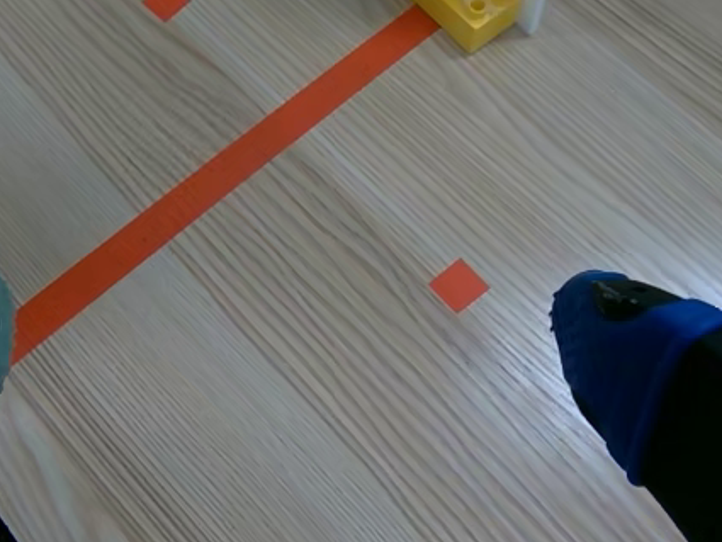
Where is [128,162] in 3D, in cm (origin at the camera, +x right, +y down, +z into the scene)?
(-11.3, -5.3, 32.0)

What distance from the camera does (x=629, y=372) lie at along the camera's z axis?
95 millimetres

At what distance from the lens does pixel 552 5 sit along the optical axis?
35.5 centimetres

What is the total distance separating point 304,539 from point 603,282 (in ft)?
0.665

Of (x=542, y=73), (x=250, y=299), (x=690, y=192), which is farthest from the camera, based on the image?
(x=542, y=73)

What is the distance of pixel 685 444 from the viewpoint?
8.6cm

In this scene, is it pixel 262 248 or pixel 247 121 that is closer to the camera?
pixel 262 248

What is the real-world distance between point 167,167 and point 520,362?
188mm

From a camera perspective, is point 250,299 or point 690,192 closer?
point 250,299

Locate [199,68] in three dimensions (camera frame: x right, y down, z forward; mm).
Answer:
(-83, -103, 338)

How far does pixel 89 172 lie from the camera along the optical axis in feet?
1.042

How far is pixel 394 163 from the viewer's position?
0.322 metres

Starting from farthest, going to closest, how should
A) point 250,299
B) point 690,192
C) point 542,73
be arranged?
point 542,73, point 690,192, point 250,299

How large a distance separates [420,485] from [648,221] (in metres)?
0.161

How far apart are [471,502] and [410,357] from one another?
6.4 centimetres

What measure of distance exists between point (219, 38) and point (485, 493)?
0.257 metres

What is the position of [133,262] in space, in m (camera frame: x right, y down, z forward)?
(-0.104, -0.004, 0.302)

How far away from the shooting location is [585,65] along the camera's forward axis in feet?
1.123

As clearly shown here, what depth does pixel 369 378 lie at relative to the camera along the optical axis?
286 mm

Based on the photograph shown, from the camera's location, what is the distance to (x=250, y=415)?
11.02 inches

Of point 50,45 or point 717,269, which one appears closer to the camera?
point 717,269

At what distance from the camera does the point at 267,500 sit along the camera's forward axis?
269 mm

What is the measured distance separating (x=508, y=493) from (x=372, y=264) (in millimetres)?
114
